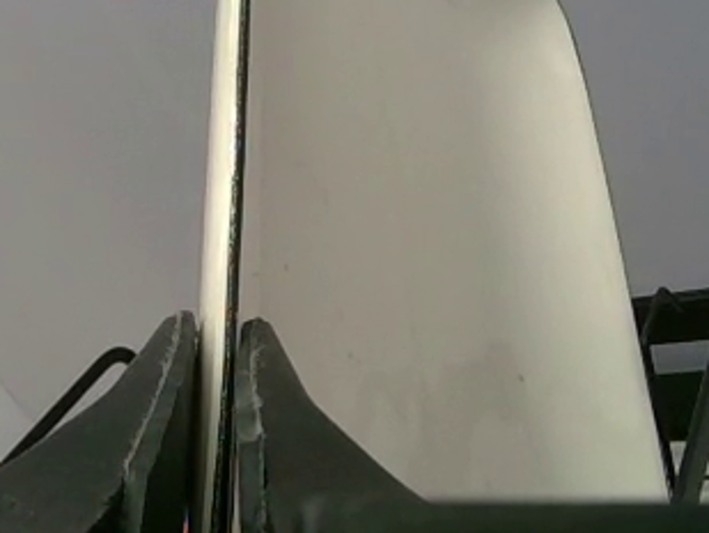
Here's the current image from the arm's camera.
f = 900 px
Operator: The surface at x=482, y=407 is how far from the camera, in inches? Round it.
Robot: I'd say 9 inches.
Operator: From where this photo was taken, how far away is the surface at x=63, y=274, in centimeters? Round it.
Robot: It's 73 centimeters away.
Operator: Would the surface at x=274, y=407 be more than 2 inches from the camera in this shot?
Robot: Yes
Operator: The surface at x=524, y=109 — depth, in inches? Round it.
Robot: About 11 inches from the camera.
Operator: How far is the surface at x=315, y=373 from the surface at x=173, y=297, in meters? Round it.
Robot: approx 0.52 meters
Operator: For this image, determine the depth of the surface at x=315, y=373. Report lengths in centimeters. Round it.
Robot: Somewhere near 19 centimeters.
